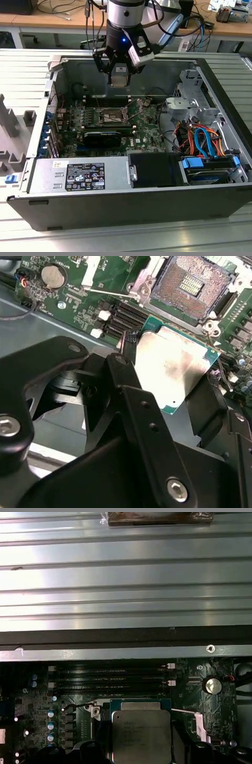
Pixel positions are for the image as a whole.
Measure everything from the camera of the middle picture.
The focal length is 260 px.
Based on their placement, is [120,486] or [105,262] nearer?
[120,486]

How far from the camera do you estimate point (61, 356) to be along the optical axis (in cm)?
10.1

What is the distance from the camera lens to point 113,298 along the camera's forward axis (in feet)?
0.79

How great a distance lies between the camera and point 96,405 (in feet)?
0.37

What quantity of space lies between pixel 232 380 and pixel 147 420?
20.8cm

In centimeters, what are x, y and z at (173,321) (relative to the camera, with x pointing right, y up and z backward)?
(4.6, 5.9, -24.9)

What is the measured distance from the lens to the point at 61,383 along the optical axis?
0.11 metres

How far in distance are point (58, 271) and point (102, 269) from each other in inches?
1.51

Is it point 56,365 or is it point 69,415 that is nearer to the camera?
point 56,365

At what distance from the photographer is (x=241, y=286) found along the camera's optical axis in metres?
0.22

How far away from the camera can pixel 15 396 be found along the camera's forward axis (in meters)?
0.07

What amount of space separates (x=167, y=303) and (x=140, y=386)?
157mm

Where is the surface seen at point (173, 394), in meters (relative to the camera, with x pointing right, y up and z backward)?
(0.029, -0.008, -0.156)

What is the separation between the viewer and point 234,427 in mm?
113

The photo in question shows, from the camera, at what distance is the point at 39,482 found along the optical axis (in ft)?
0.21

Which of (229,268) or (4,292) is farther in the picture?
(4,292)

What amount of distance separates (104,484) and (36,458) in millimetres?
98

